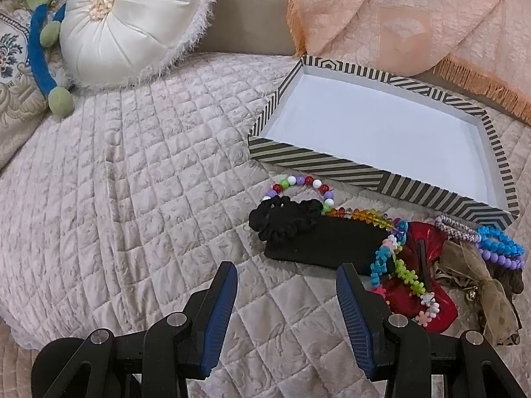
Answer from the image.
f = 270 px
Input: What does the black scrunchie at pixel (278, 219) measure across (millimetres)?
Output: From the image, the width of the black scrunchie at pixel (278, 219) is estimated at 62 mm.
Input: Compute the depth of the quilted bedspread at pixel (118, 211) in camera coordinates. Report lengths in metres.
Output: The quilted bedspread at pixel (118, 211) sits 0.257 m from the camera.
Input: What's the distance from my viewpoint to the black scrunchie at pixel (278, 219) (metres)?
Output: The distance between the lens and the black scrunchie at pixel (278, 219) is 0.226 m.
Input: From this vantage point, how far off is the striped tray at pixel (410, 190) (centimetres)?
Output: Seen from the camera, the striped tray at pixel (410, 190) lies at a depth of 25.7 cm.
